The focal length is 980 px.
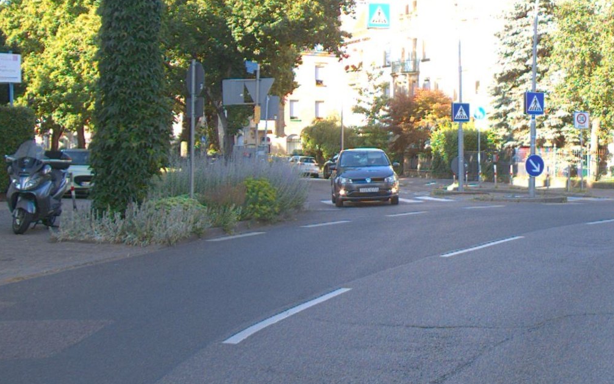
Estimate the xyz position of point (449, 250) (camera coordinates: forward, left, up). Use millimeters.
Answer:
(13185, -1911, -747)

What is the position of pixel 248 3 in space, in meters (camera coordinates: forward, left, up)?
(37.18, 2.19, 6.75)

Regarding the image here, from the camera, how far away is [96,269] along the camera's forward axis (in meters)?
12.1

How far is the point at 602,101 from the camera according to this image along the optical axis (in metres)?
37.6

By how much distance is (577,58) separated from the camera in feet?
126

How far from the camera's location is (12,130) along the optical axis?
2822cm

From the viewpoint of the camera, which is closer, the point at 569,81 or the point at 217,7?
the point at 569,81

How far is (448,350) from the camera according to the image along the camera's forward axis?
704cm

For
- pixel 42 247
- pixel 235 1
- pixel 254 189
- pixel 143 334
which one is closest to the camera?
pixel 143 334

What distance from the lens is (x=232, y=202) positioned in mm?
17879

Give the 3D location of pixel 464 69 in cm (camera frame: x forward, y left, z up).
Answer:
(6476, -1049, 782)

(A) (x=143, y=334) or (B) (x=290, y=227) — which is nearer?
(A) (x=143, y=334)

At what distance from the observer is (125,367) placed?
6.47 meters

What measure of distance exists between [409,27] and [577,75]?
128ft

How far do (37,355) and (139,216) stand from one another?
27.5 ft

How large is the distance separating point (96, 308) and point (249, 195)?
385 inches

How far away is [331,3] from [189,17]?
769 cm

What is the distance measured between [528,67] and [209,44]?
667 inches

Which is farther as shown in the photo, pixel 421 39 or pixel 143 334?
pixel 421 39

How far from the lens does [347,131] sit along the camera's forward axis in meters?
76.9

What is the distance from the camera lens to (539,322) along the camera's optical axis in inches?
316

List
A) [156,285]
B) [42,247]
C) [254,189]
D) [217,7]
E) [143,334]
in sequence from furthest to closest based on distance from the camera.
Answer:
1. [217,7]
2. [254,189]
3. [42,247]
4. [156,285]
5. [143,334]

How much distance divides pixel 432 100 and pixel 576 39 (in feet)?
75.2
